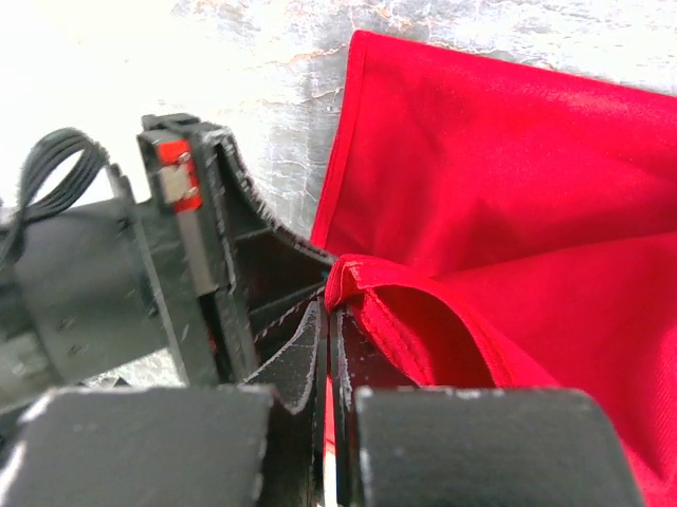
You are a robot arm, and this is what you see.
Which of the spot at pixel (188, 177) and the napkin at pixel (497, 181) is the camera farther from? the napkin at pixel (497, 181)
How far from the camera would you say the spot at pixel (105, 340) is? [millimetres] 123 mm
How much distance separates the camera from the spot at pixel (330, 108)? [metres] 0.211 m
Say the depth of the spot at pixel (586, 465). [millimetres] 31 mm
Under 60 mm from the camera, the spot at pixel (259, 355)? no
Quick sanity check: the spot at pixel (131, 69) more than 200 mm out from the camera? yes
